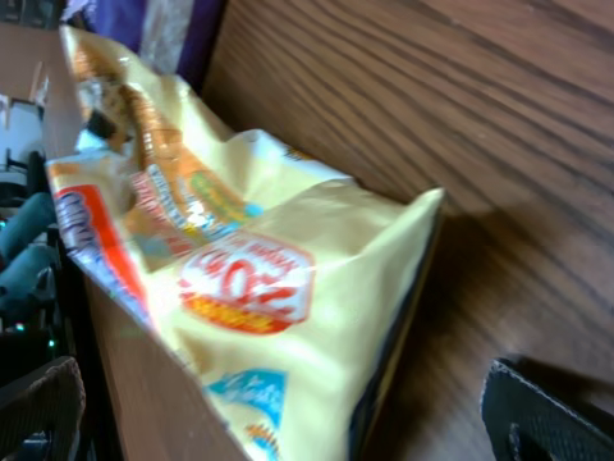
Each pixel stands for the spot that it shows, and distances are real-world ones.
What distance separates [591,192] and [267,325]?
0.079m

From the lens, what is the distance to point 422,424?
4.75 inches

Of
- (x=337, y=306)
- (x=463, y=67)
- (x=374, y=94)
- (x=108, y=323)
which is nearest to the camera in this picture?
(x=337, y=306)

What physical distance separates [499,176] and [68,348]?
0.384m

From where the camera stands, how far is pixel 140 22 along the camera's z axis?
201mm

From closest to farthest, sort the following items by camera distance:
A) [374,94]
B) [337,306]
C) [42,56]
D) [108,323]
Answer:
[337,306] < [374,94] < [108,323] < [42,56]

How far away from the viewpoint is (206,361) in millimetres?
118

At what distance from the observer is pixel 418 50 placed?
128mm

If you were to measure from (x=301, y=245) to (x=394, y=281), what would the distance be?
2.4 cm

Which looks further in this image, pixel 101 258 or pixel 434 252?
pixel 101 258

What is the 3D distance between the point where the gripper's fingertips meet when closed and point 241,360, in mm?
23

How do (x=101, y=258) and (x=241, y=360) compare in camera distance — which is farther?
(x=101, y=258)

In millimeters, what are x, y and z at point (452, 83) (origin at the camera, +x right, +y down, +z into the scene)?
(41, -41, 119)

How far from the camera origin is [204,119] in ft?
0.568

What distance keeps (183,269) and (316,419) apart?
0.054 m

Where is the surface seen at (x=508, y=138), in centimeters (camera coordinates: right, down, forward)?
(5.0, -2.3, 10.7)

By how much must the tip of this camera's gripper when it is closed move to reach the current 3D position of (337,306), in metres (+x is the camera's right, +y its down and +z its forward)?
(0.013, -0.017, 0.001)

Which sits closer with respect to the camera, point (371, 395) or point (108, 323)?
point (371, 395)

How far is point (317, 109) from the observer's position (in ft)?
0.524

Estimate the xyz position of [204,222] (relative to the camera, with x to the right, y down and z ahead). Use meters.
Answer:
(-0.041, -0.003, 0.163)

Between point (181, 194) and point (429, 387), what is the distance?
118 millimetres

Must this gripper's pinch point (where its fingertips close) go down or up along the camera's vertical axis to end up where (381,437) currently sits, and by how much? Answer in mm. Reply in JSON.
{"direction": "down", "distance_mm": 30}

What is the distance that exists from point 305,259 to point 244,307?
21 mm

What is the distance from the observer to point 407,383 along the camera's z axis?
0.125 meters

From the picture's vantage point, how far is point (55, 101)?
0.632 metres

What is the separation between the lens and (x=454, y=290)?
116 mm

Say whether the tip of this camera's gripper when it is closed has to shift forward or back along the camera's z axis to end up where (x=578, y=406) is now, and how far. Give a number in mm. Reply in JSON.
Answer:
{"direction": "back", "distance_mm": 23}
